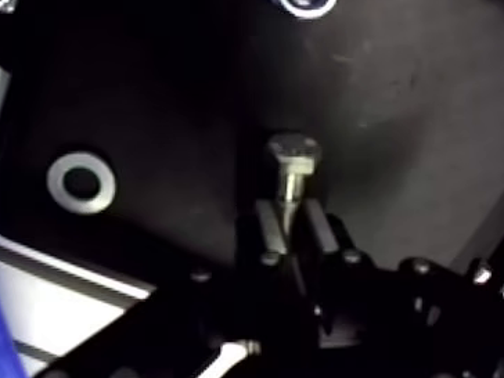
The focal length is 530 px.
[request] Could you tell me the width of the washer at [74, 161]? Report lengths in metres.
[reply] 0.024 metres
